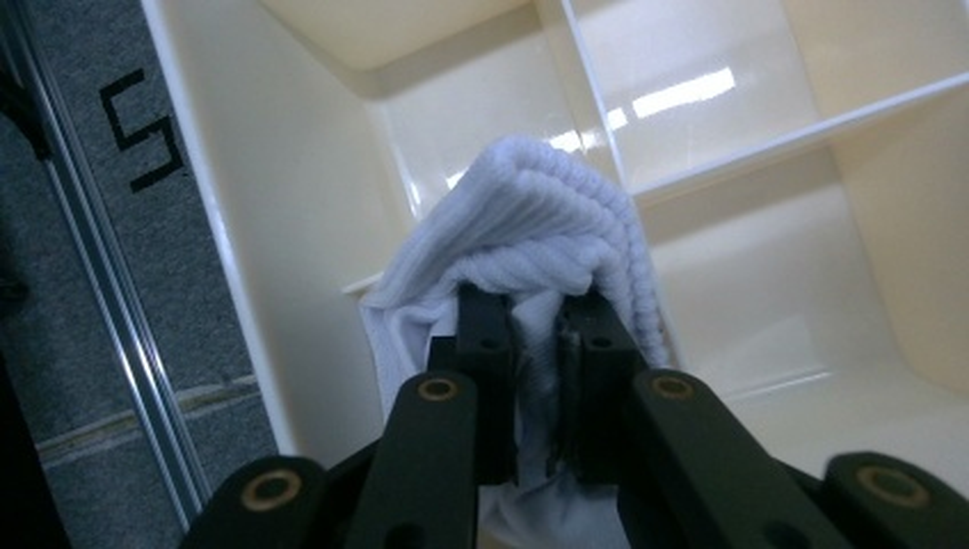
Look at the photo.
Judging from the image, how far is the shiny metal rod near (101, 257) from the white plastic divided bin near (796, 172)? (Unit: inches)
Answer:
Estimated: 42.5 inches.
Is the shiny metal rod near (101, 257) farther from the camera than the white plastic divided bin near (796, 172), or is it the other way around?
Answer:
Farther: the shiny metal rod
